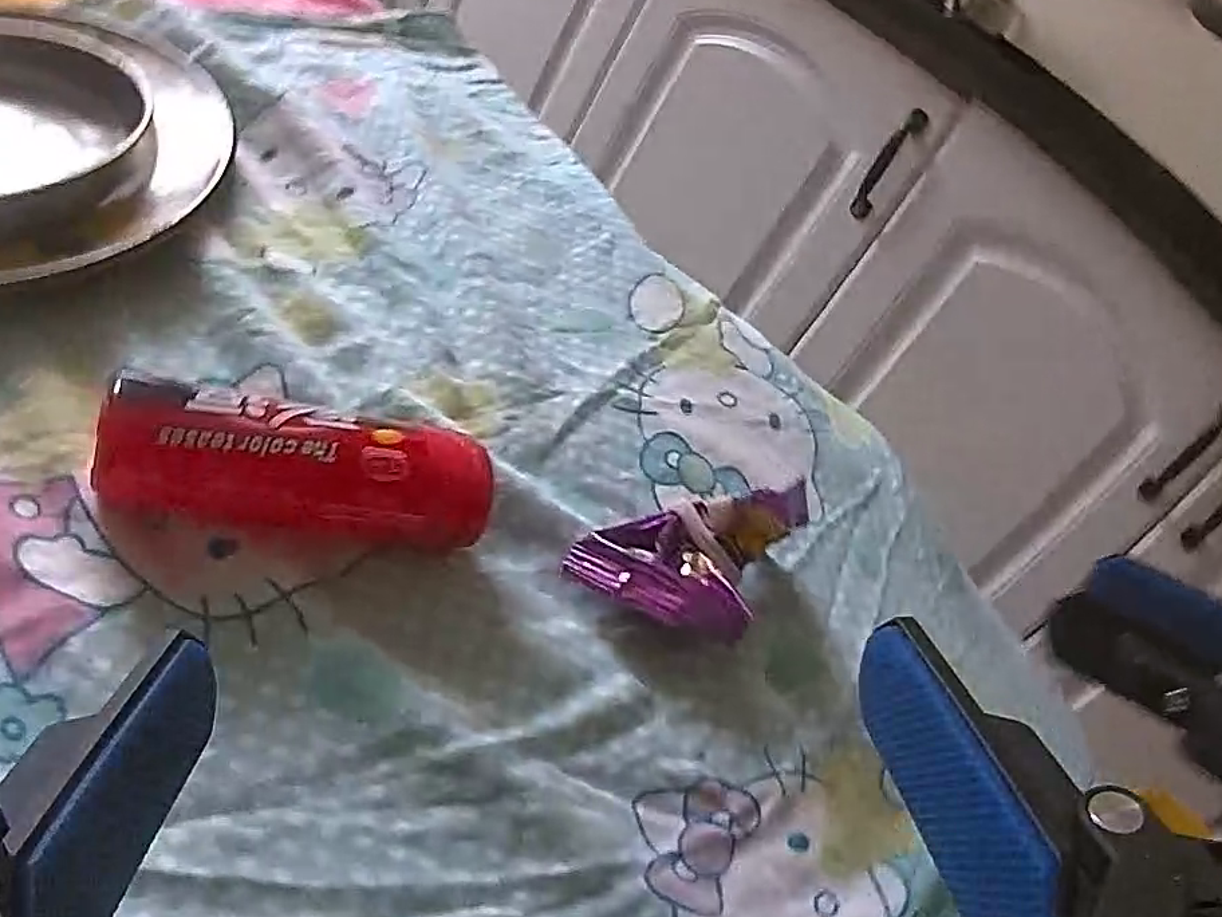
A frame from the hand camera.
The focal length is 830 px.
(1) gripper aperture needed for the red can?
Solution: 31mm
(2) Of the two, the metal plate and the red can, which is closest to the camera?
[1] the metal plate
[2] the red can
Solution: 2
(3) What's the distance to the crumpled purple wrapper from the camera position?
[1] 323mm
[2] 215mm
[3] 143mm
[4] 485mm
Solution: 2
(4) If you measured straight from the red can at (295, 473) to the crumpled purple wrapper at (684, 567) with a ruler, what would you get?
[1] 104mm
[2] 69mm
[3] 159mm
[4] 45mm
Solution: 1
